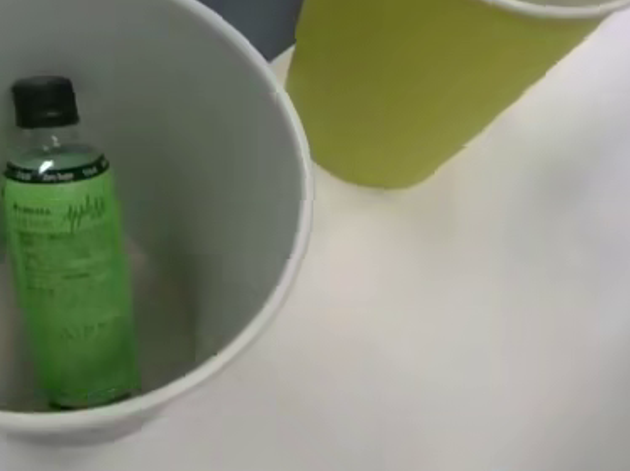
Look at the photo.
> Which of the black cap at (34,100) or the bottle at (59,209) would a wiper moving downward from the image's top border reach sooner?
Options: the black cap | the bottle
the black cap
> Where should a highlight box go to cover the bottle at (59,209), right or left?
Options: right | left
left
